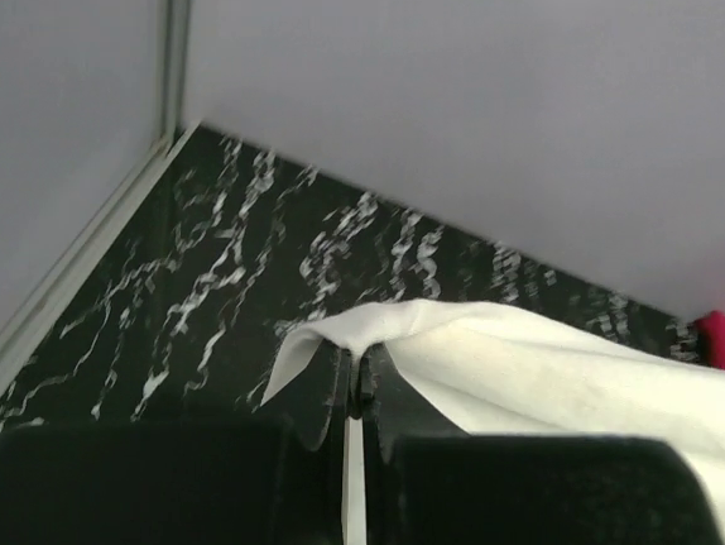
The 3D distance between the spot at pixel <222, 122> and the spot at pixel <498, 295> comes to 47.6 centimetres.
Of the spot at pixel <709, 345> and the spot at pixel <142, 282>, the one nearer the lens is the spot at pixel <142, 282>.
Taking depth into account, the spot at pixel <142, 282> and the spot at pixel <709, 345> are 86.1 centimetres apart.
